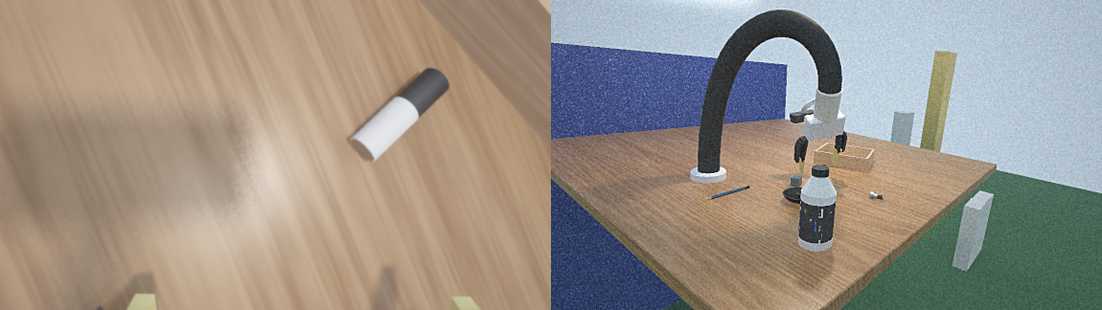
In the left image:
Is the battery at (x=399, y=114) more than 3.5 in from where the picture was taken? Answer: yes
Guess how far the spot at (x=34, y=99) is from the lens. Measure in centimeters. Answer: about 14.6 cm
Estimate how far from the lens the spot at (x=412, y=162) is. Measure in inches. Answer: about 6.8 in
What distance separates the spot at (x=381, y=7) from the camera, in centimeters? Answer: about 17.5 cm
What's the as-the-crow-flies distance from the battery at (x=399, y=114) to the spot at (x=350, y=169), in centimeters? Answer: about 3.3 cm
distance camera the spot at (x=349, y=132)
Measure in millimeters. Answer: about 169 mm
